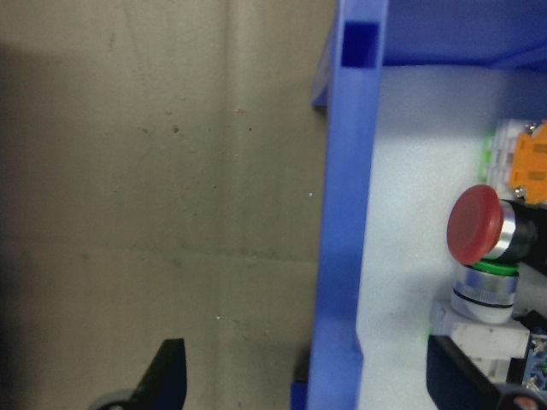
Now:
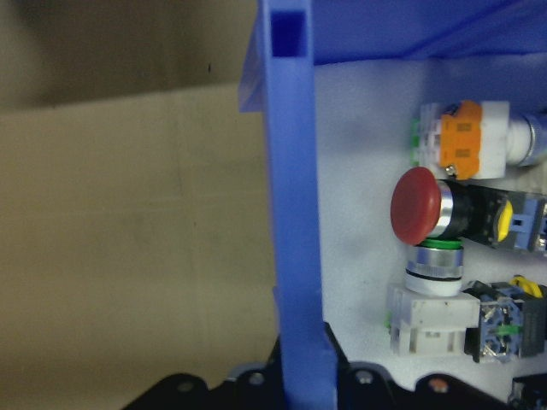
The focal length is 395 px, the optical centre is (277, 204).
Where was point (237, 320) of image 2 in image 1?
out of view
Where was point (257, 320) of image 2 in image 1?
out of view
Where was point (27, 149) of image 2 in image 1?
out of view
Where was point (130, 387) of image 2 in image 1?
out of view
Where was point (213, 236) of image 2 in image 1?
out of view
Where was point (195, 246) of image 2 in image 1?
out of view
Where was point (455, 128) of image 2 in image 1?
moved
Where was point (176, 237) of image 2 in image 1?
out of view
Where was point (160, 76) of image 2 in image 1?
out of view
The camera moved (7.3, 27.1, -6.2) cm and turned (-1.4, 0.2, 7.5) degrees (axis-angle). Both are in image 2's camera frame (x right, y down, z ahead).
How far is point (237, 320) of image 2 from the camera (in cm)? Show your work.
In image 1: out of view, so can't triangulate
Estimated depth ≈ 38.6 cm
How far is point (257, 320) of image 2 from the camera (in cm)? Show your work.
In image 1: out of view, so can't triangulate
Estimated depth ≈ 38.6 cm
